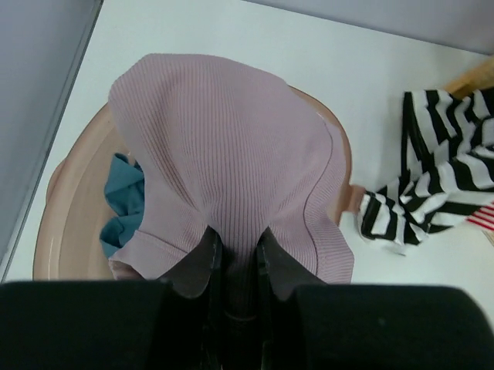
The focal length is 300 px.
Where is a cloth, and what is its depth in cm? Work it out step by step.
Position in the image: (239, 158)
Edge pixels: (230, 60), (231, 316)
Size in pixels = √((231 − 230)² + (316 − 60)²) = 256 px
Physical size ≈ 11.8 cm
Depth = focal length × physical size / size in pixels = 300 × 11.8 / 256 = 13.8 cm
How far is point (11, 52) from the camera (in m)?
0.420
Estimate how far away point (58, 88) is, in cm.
51.3
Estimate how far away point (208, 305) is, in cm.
5.9
